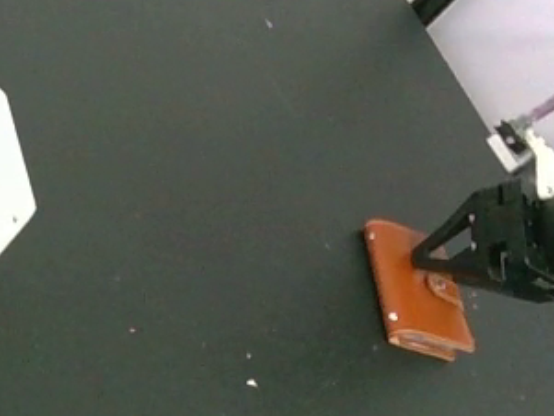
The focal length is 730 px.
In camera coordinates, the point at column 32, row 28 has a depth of 18.7 inches.
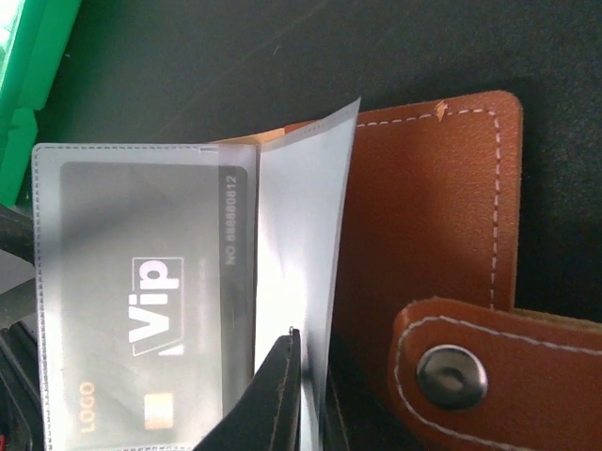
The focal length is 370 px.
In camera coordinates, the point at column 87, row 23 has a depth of 9.0 inches.
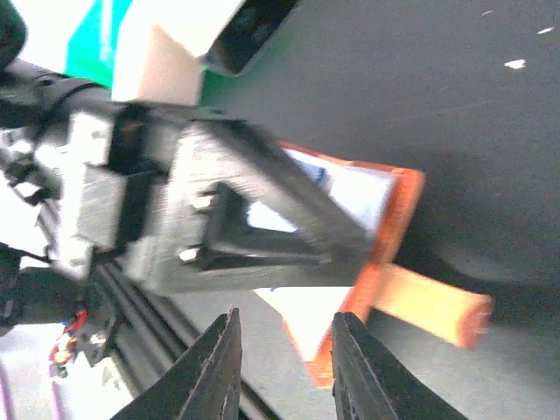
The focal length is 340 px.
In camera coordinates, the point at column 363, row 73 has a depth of 8.8 inches.
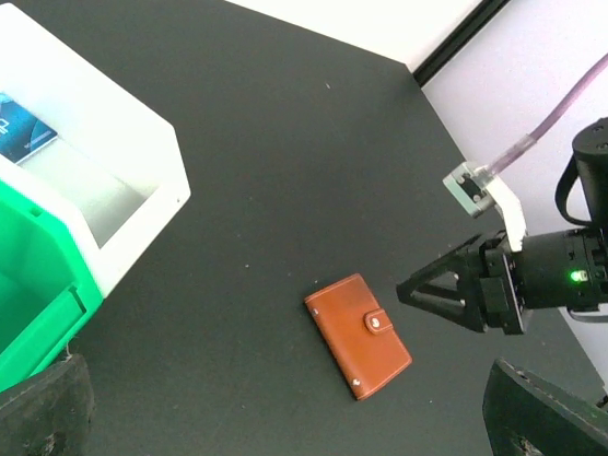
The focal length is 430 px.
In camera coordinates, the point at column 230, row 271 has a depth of 14.9 inches.
